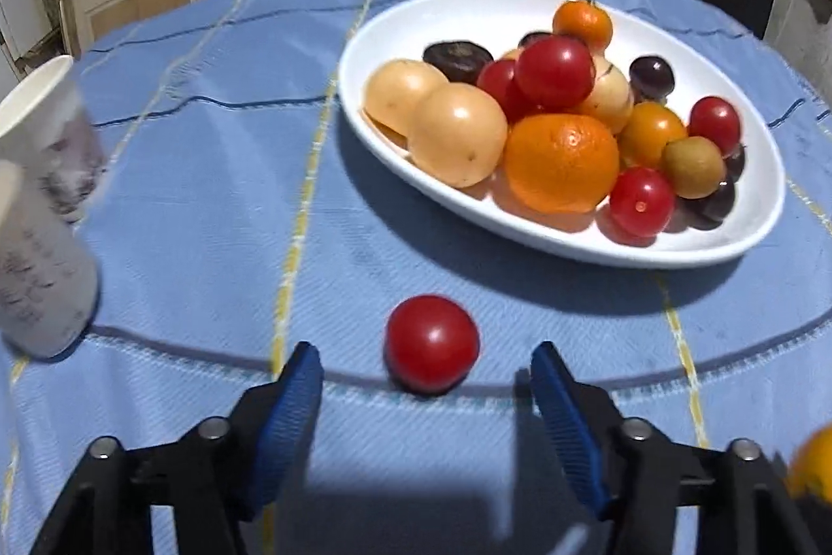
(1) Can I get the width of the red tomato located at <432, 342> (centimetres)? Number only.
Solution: 3.0
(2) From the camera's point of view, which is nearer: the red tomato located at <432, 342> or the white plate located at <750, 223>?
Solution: red tomato
